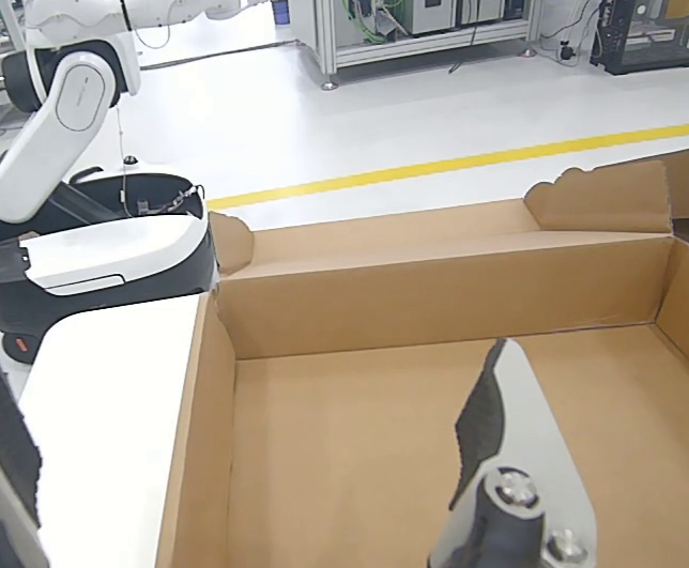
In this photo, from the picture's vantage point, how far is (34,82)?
112.1 cm

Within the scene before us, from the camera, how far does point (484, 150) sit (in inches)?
90.68

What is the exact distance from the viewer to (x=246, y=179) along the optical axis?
2.244 m

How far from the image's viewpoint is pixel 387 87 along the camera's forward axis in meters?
2.929

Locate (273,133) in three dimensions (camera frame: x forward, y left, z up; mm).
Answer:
(2593, 352, 756)

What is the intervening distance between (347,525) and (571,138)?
2.361 metres

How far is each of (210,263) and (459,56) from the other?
241.7 cm

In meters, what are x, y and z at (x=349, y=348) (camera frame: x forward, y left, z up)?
(0.389, -0.004, -0.048)

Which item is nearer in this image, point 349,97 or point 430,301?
point 430,301

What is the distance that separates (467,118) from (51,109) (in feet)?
6.322

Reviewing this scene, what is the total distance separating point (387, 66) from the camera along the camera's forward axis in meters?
3.160

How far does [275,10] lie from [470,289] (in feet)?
14.176

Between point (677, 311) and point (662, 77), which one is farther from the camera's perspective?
point (662, 77)

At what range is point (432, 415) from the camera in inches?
13.38

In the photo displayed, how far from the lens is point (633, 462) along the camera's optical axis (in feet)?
1.023

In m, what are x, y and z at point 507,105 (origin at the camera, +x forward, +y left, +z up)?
(2.628, -0.746, 0.830)

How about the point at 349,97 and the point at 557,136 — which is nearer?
the point at 557,136

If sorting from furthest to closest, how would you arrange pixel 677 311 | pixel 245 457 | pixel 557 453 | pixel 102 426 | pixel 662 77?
pixel 662 77, pixel 677 311, pixel 102 426, pixel 245 457, pixel 557 453

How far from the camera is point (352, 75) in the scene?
3.106m

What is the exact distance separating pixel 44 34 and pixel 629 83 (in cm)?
268.5

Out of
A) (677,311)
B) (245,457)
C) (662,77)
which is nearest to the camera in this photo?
(245,457)

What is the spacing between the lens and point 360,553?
265mm

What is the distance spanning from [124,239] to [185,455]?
1185 millimetres
